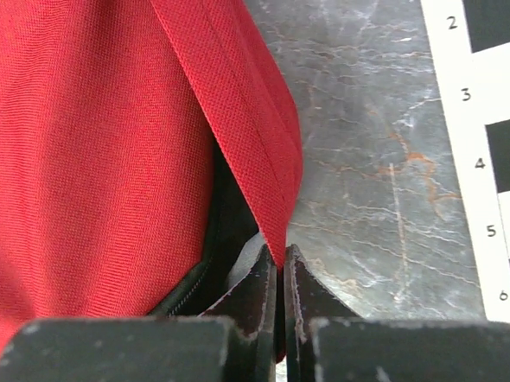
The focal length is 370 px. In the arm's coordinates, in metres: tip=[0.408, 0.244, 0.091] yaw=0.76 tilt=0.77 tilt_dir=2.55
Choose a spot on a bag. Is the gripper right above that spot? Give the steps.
Bag: at (245, 112)
Spot straight below the gripper: (311, 218)
Gap right in the picture ≈ -0.008 m
Gap up in the picture ≈ 0.052 m
Picture right, in the arm's axes = (cos(yaw), sin(yaw)) = (cos(0.76), sin(0.76)) = (0.725, 0.689)
Picture up, in the arm's axes = (-sin(yaw), cos(yaw)) = (-0.689, 0.725)
Move = gap right * picture right + gap up * picture up = -0.008 * (0.725, 0.689) + 0.052 * (-0.689, 0.725) = (-0.042, 0.032) m
Goal = tip + move = (0.408, 0.244) + (-0.042, 0.032) = (0.366, 0.276) m
Distance to move = sqrt((-0.042)^2 + 0.032^2) = 0.053 m
Lined up (within 0.02 m)? 0.053 >= 0.02, so no
